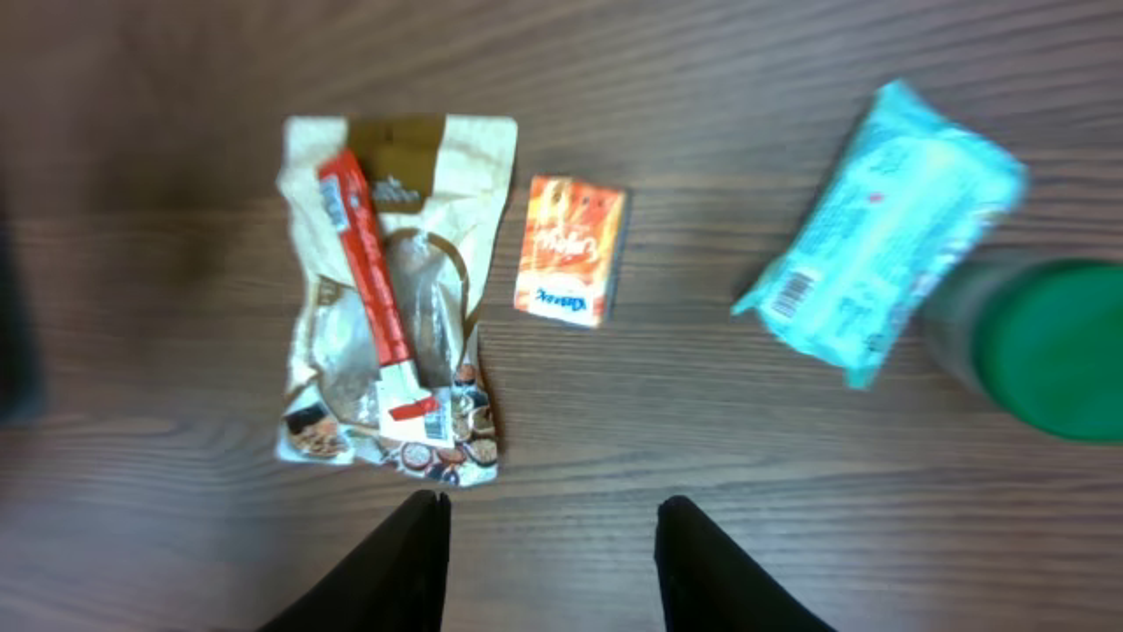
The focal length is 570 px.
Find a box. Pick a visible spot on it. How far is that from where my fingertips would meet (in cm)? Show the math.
Where the fingertips would meet: pixel (555, 522), depth ~ 9.5 cm
Box: pixel (574, 248), depth ~ 30.8 cm
Ahead = object depth - fingertip depth = 30.8 - 9.5 = 21.3 cm
Right of the fingertips ~ 1.0 cm
Down from the fingertips ~ -7.0 cm
Distance = sqrt(ahead**2 + right**2 + down**2) = sqrt(21.3**2 + 1.0**2 + (-7.0)**2) = 22.4 cm
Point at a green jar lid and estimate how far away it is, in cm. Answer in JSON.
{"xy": [1051, 348], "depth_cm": 20.3}
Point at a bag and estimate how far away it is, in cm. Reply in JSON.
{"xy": [432, 299], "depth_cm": 34.2}
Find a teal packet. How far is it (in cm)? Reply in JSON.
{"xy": [886, 230], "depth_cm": 26.6}
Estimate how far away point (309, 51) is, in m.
0.36
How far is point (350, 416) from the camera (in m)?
0.36
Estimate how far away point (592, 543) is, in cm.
36.5
